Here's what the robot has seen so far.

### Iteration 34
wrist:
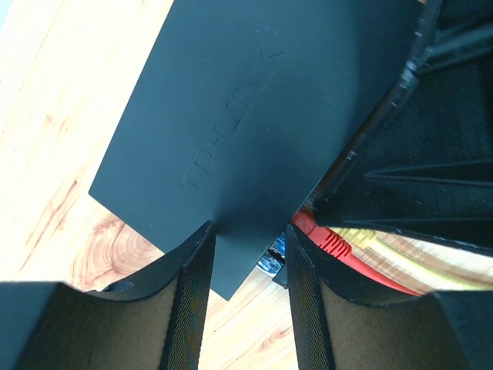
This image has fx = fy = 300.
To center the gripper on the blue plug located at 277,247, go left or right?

right


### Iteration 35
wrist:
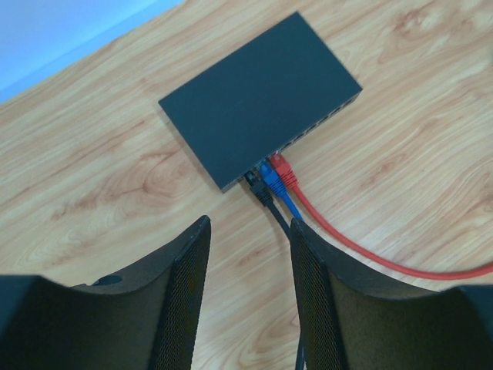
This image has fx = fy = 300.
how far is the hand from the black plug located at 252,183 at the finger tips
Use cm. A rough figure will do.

roughly 12 centimeters

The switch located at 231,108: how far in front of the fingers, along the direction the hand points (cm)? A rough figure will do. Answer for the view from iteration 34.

roughly 3 centimeters


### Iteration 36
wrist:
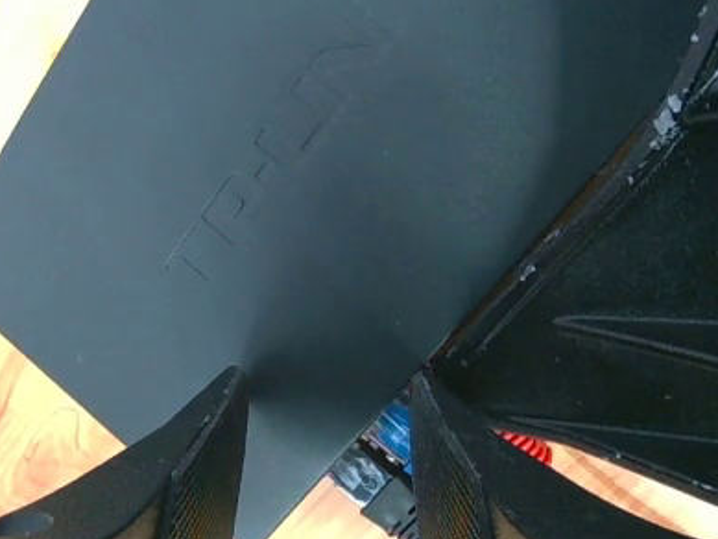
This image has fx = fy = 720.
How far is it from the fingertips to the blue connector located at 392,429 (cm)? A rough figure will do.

roughly 2 centimeters


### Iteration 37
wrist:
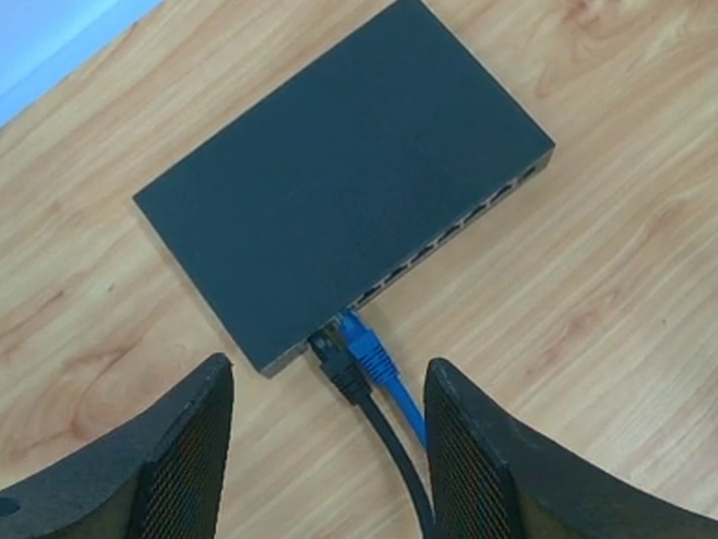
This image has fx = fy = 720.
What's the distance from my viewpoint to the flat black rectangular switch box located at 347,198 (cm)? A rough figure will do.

roughly 31 centimeters


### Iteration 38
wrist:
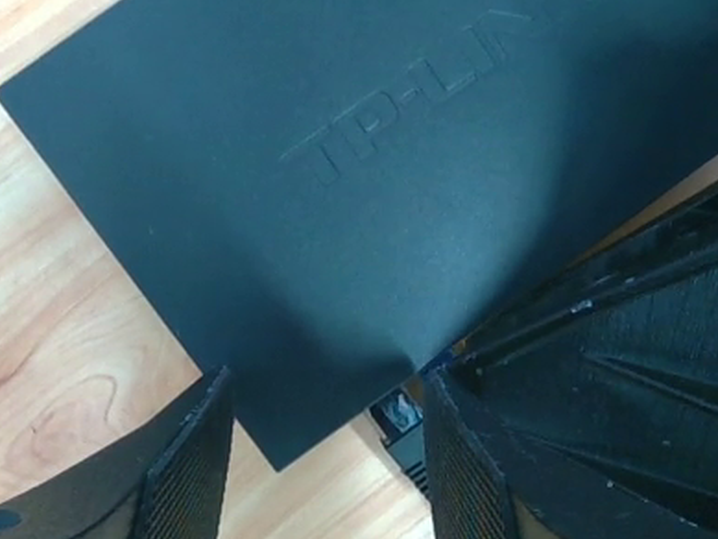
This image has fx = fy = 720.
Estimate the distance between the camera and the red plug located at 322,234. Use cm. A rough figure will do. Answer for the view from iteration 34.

roughly 15 centimeters

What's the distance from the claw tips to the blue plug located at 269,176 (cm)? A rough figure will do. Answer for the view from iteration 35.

roughly 12 centimeters

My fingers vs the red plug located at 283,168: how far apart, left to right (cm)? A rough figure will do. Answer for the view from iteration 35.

3 centimeters right

